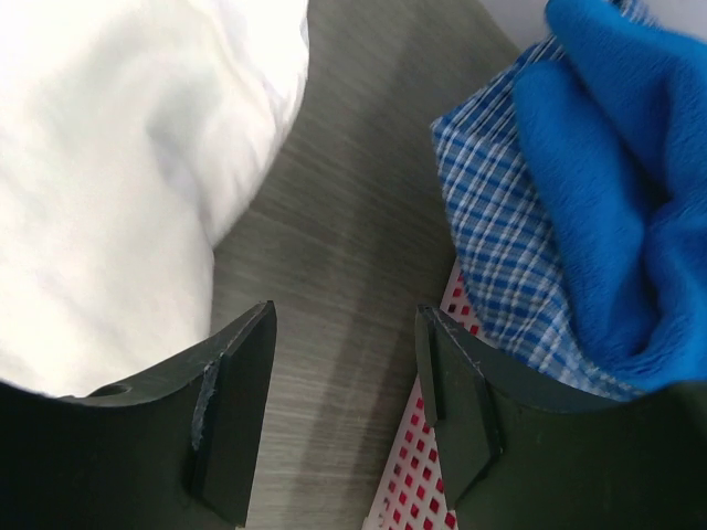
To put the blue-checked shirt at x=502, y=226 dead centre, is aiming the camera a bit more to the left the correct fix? No.
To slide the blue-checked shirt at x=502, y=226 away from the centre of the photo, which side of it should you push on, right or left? Left.
